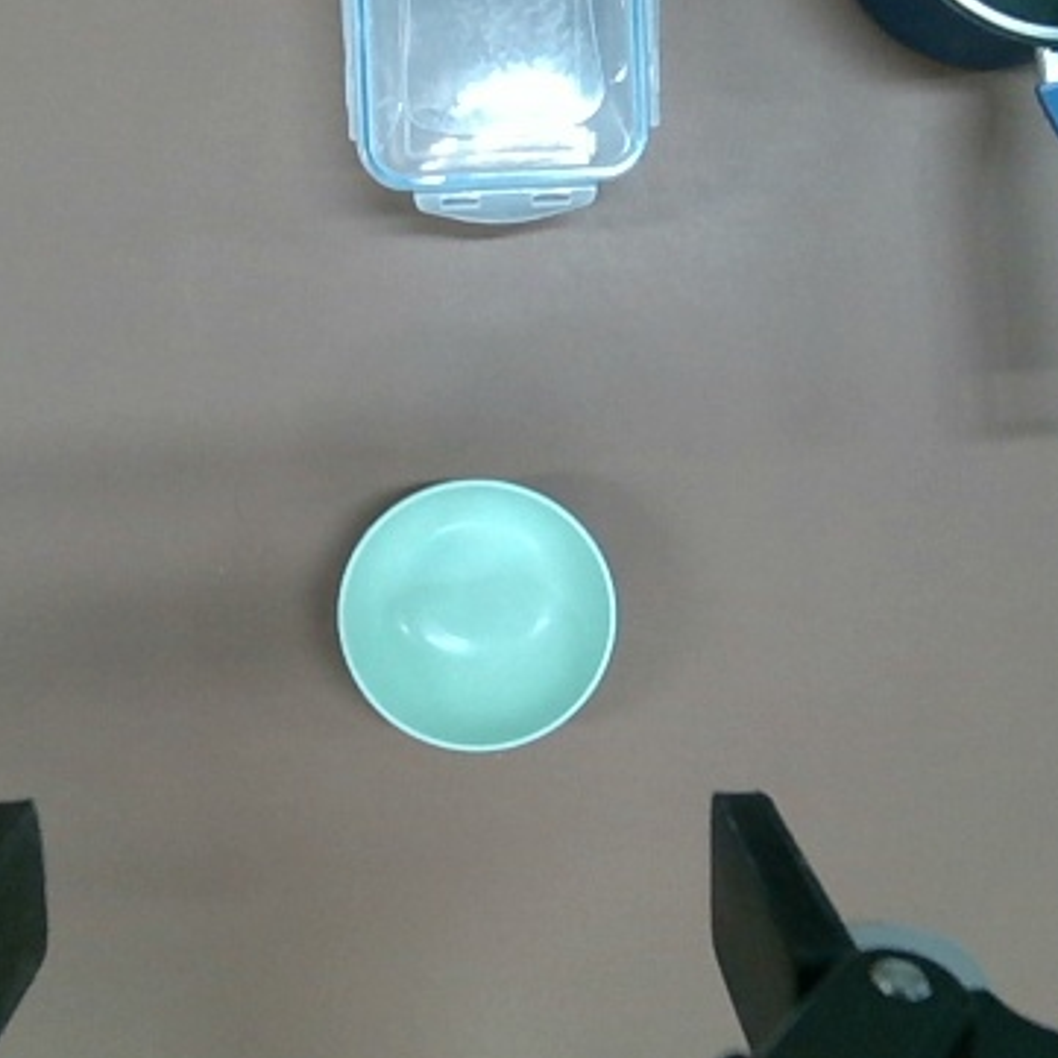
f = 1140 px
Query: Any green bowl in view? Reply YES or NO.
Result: YES
